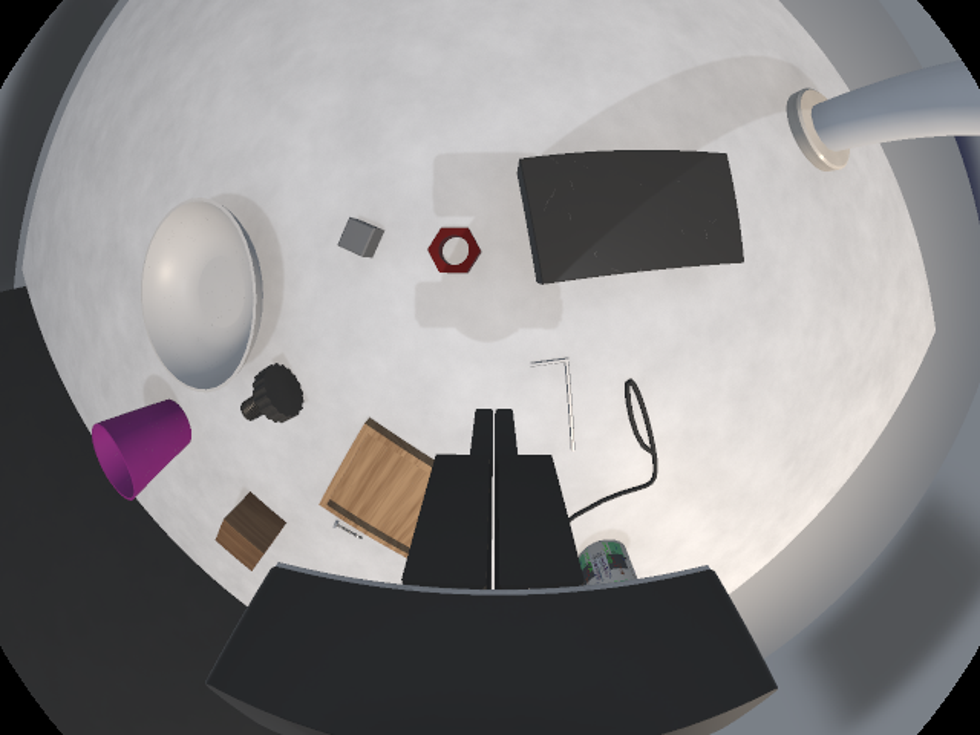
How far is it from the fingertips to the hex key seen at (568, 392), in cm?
12.9 cm.
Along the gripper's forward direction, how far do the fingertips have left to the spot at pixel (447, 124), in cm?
12.2 cm.
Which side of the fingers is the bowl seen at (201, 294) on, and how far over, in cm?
Left: 28.3 cm.
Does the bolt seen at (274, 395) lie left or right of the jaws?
Left.
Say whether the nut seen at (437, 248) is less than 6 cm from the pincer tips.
No.
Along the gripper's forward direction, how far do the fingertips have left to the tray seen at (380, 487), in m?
0.111 m.
